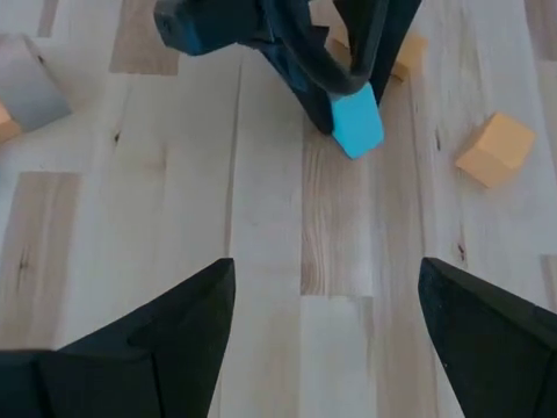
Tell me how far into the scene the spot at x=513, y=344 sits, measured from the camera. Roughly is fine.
The camera is 7 centimetres from the spot at x=513, y=344.

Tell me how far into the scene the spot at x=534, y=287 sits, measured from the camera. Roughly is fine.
The camera is 22 centimetres from the spot at x=534, y=287.

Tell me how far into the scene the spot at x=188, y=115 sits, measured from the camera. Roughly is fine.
The camera is 25 centimetres from the spot at x=188, y=115.

